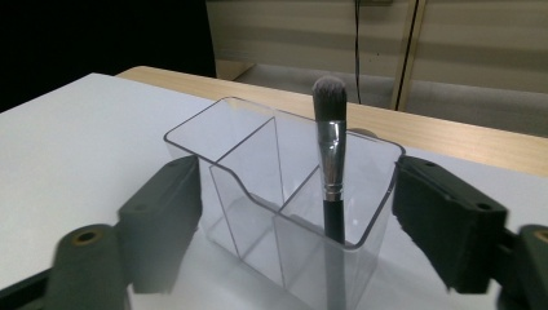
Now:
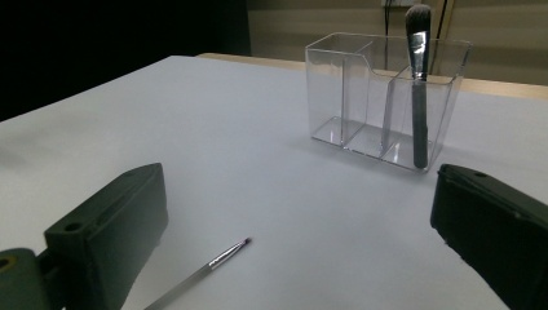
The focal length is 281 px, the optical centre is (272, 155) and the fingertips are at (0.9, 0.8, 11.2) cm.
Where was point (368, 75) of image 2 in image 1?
[246, 198]
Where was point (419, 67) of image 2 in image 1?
[330, 177]
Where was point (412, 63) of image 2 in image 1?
[324, 168]
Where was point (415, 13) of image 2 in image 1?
[324, 90]
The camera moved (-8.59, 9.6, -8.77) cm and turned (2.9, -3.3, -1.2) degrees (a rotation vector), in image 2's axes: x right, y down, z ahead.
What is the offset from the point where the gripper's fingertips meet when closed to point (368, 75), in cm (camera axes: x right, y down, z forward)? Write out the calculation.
In image 1: (246, 198)
Lens distortion: small
Without the rotation = (246, 198) rotated by (-2.9, 3.3, 1.2) degrees = (261, 212)
Disparity in y = 212 − 75 = 137 px
Pixels from centre = 212 − 155 = 57 px
Depth = (focal length × move down − pixels from centre × move ahead) / disparity = (281 × 9.6 − 57 × (-8.77)) / 137 = (2697.6 − (-499.89)) / 137 = 3197.49 / 137 = 23.3 cm
Right of the camera = (x − centre x) × depth / focal length = (368 − 272) × 23.3 / 281 = 8.0 cm
Down from the camera = (y − centre y) × depth / focal length = (75 − 155) × 23.3 / 281 = -6.6 cm
From the fingertips = (right, down, depth) − fingertips = (8.0, -6.6, 23.3) − (0.9, 0.8, 11.2) = (7.1, -7.4, 12.1) cm
Between the fingers? no
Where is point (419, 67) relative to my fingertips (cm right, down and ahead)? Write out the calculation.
In image 1: (330, 177)
Lens distortion: small
Without the rotation = (330, 177) rotated by (-2.9, 3.3, 1.2) degrees = (347, 193)
Disparity in y = 193 − 67 = 126 px
Pixels from centre = 193 − 155 = 38 px
Depth = (focal length × move down − pixels from centre × move ahead) / disparity = (281 × 9.6 − 38 × (-8.77)) / 126 = (2697.6 − (-333.26)) / 126 = 3030.86 / 126 = 24.1 cm
Right of the camera = (x − centre x) × depth / focal length = (419 − 272) × 24.1 / 281 = 12.6 cm
Down from the camera = (y − centre y) × depth / focal length = (67 − 155) × 24.1 / 281 = -7.5 cm
From the fingertips = (right, down, depth) − fingertips = (12.6, -7.5, 24.1) − (0.9, 0.8, 11.2) = (11.7, -8.3, 12.9) cm
Between the fingers? no
